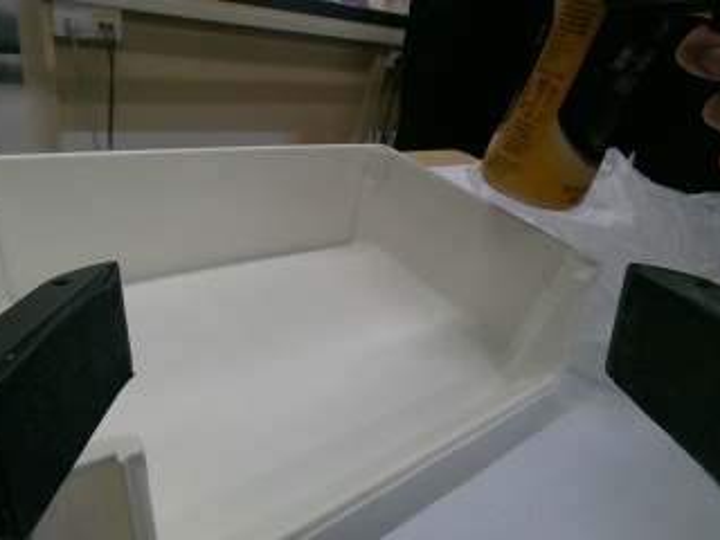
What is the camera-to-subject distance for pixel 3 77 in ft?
8.78

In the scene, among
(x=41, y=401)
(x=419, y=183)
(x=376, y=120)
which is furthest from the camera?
(x=376, y=120)

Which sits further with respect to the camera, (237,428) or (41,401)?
(237,428)

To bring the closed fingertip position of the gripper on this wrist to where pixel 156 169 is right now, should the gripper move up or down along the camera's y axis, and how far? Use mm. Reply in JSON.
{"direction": "up", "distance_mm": 65}

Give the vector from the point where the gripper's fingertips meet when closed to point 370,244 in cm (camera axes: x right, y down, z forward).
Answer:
(0.7, -2.8, 28.9)

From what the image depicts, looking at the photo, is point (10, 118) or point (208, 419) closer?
point (208, 419)

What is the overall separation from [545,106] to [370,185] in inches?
6.24

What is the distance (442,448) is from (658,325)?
13.5cm

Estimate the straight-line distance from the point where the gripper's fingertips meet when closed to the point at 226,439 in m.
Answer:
0.14

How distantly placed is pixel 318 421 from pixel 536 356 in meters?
0.13

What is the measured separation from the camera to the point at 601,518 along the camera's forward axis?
235 millimetres

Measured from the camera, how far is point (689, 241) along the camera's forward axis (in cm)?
35.1

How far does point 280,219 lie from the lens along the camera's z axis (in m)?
0.35

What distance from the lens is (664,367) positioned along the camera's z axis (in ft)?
0.28

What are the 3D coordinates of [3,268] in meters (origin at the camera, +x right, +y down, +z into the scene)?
(-0.188, -0.001, 0.239)

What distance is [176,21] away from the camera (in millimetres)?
1383

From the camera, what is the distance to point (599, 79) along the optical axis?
9.47 inches

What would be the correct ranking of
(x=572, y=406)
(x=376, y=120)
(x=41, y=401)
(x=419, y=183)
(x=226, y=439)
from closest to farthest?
1. (x=41, y=401)
2. (x=226, y=439)
3. (x=572, y=406)
4. (x=419, y=183)
5. (x=376, y=120)

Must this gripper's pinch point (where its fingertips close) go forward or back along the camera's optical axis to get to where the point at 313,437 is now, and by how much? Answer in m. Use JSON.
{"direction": "forward", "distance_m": 0.119}

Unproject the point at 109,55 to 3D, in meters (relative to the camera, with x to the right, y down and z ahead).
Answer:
(-0.712, -0.611, 1.313)

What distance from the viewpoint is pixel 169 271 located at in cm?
30.8

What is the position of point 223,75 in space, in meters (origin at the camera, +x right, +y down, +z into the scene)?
(-0.447, -0.638, 1.554)

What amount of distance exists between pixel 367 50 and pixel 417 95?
342mm

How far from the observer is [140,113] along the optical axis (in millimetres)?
1451

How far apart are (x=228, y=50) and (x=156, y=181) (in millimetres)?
1436

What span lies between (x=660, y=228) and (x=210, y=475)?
33.2 cm

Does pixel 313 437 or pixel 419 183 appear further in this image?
pixel 419 183
